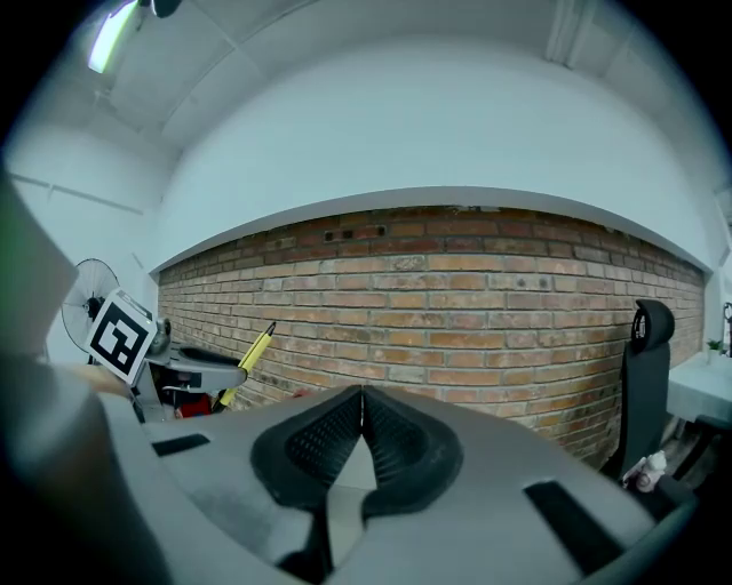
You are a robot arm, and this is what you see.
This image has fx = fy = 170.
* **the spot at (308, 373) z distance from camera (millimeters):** 586
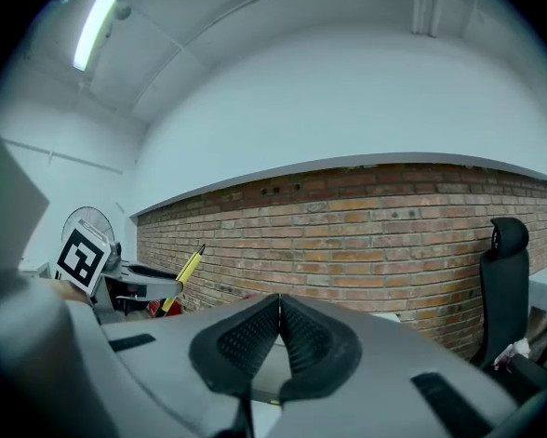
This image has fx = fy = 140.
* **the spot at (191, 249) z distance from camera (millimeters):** 998
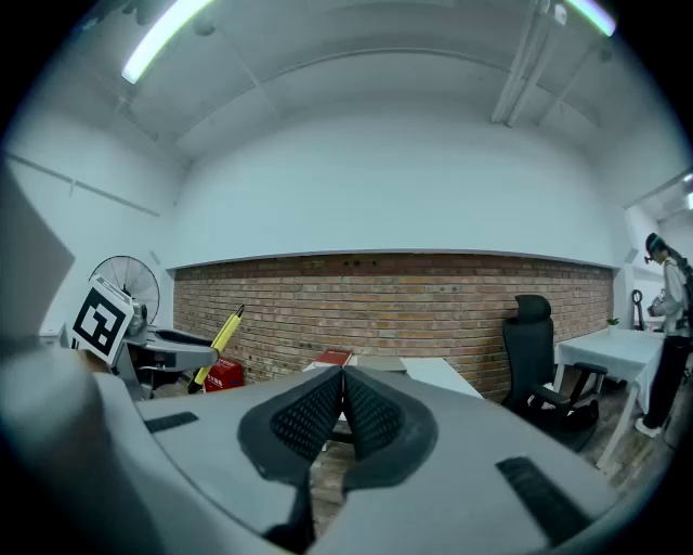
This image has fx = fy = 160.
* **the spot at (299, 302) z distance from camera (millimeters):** 1128
